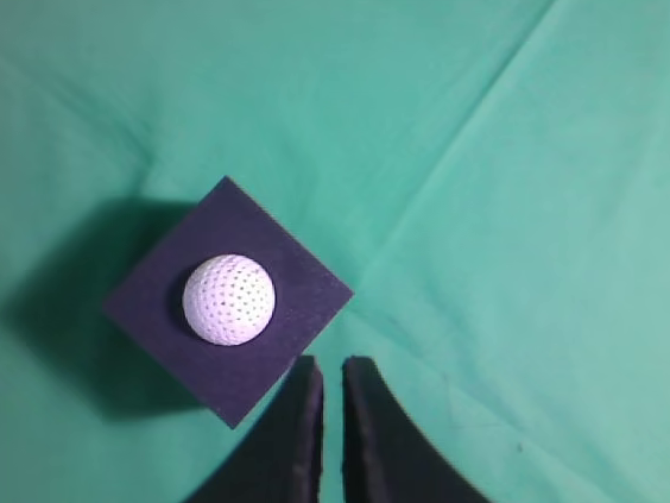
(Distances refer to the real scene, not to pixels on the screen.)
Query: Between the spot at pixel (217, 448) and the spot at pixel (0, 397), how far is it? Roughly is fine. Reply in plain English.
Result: Around 126 mm.
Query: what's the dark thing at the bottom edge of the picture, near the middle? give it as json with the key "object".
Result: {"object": "gripper fingers"}
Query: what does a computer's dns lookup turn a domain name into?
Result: an ip address
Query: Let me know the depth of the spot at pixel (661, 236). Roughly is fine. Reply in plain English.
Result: Approximately 373 mm.
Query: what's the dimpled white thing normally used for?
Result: it's normally hit with a club in a game of golf.
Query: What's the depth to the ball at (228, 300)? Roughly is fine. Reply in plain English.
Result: 257 mm or so.
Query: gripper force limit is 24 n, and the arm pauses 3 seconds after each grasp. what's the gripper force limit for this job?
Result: the gripper force limit is 24 n.
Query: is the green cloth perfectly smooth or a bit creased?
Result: a bit creased
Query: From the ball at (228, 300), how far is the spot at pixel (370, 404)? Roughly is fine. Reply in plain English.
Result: About 173 mm.
